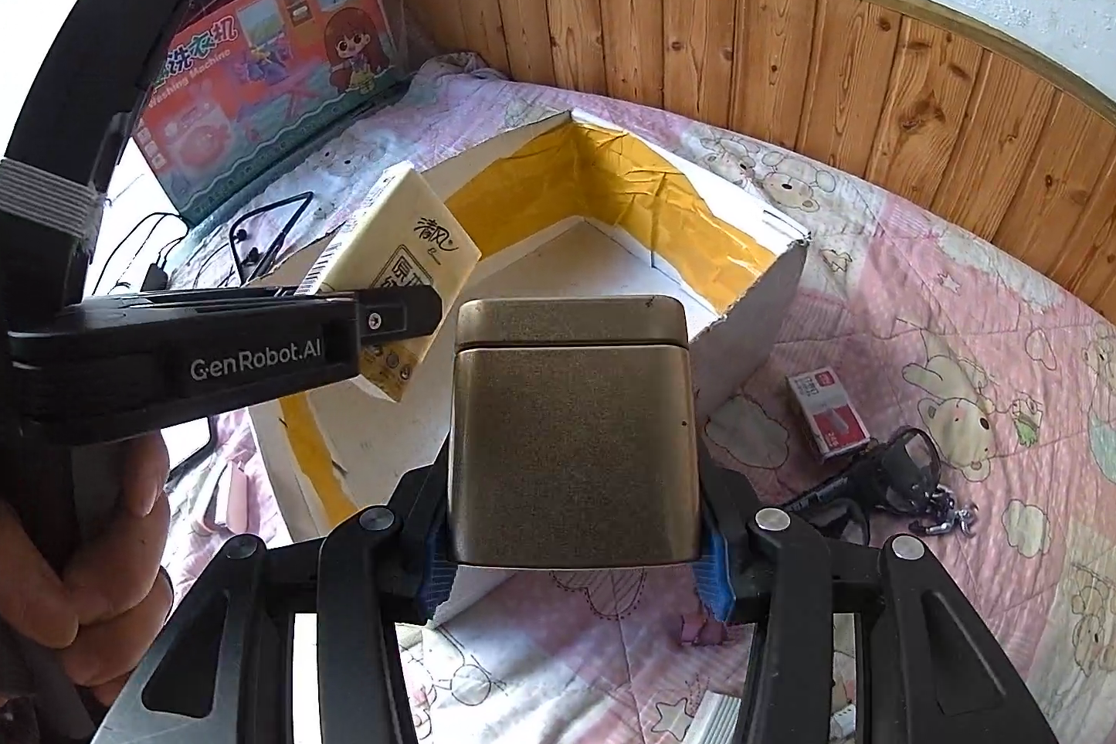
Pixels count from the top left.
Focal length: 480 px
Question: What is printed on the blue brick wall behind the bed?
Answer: The wall behind the bed is not blue brick; it is covered in brown wooden planks.

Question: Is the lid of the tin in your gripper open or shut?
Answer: Shut

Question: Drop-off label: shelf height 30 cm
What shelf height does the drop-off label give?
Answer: The drop-off label gives a shelf height of 30 cm.

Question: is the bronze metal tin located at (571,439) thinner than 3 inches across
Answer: Yep.

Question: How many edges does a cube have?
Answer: A cube has 12 edges.

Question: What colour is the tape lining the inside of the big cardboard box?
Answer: Yellow

